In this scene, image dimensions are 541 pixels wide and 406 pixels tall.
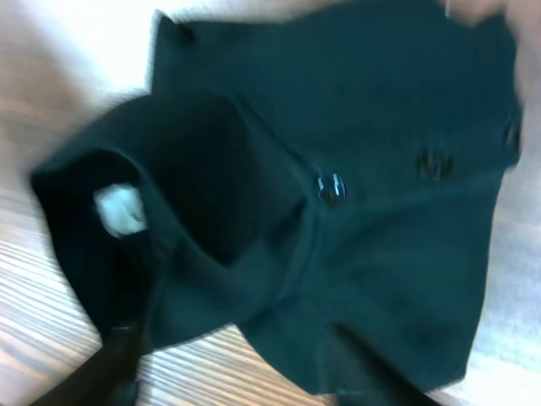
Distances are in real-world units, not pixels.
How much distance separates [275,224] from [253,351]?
12.9 centimetres

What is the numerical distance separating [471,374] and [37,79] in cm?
38.4

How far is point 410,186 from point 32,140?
0.940ft

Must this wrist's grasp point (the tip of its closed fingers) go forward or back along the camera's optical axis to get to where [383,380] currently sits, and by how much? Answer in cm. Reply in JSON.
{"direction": "back", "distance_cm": 3.0}

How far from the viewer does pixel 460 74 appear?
19.2 centimetres

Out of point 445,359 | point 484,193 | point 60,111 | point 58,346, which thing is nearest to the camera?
point 484,193

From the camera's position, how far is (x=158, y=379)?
0.33 m

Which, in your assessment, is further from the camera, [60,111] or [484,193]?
[60,111]

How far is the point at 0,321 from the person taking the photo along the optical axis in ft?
1.15

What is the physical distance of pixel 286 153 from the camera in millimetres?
211

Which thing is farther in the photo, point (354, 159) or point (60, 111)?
point (60, 111)

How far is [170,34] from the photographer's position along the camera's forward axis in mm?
234

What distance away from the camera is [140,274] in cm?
25.6

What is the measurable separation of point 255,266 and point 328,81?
4.54 inches

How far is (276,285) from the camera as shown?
0.23 m

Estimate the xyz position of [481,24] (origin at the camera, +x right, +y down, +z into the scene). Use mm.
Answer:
(112, -95, 202)

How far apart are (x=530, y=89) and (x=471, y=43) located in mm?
46

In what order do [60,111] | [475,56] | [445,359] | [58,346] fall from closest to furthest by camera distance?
1. [475,56]
2. [445,359]
3. [60,111]
4. [58,346]

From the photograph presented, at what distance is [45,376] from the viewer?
358 mm

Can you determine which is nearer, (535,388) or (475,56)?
(475,56)

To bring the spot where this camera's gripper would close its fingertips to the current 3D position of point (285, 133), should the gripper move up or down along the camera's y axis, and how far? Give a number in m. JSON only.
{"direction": "up", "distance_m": 0.074}

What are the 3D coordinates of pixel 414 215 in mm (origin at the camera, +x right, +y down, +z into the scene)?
(81, 7, 215)

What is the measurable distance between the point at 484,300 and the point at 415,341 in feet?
0.17

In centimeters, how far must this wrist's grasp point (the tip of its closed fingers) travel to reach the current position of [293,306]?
15.5

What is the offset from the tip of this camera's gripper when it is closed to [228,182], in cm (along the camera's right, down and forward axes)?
(-1.8, -4.7, 12.0)

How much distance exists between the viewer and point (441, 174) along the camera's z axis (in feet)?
0.66

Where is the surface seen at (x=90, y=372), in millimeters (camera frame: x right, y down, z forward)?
(-32, 30, 62)
